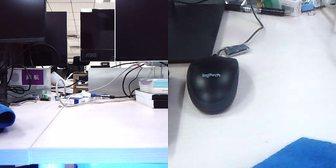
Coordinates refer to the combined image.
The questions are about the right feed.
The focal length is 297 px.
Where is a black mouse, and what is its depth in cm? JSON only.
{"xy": [212, 84], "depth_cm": 32.4}
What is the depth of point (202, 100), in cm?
32.0
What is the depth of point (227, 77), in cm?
33.4
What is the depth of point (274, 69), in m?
0.407
